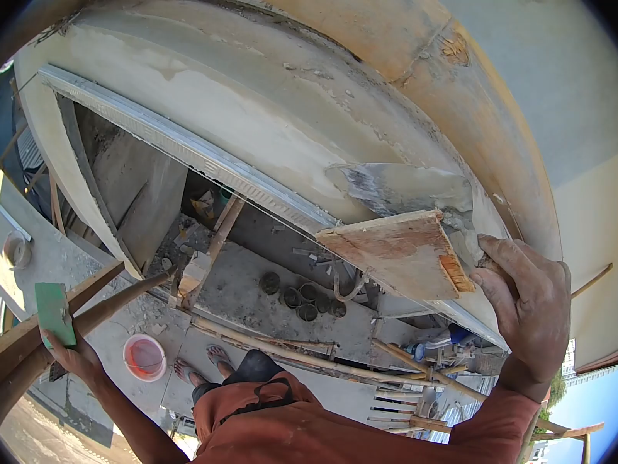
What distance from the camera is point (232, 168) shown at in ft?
0.75

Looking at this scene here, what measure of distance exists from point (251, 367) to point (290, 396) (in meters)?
0.37

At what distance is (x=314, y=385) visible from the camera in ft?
4.49

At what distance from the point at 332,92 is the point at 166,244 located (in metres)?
2.29

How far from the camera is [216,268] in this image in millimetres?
2321

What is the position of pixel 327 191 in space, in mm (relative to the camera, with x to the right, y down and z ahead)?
(19, -42, 247)

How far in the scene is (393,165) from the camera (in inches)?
7.49

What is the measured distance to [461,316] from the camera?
431 millimetres

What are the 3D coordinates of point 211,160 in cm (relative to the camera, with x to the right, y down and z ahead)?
(-9.8, -7.2, 21.9)

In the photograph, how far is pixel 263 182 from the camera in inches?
9.51

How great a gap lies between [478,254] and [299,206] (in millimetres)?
191

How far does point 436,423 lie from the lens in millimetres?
1421

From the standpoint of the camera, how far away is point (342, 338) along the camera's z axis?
276.2 cm

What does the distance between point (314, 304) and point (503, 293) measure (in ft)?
8.13

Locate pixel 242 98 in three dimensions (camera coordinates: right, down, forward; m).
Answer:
(-0.054, -0.110, 0.168)

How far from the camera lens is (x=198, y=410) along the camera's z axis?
41.0 centimetres

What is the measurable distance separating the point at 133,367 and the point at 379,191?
1.29 metres
